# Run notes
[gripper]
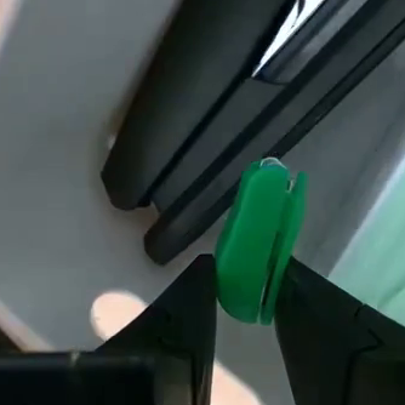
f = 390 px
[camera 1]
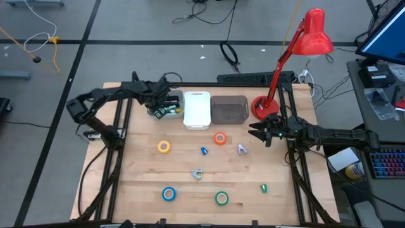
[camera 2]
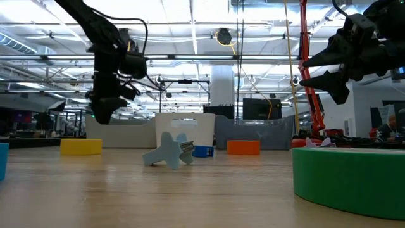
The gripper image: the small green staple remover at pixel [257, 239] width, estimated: 1.7 cm
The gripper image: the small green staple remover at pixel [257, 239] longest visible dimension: 3.8 cm
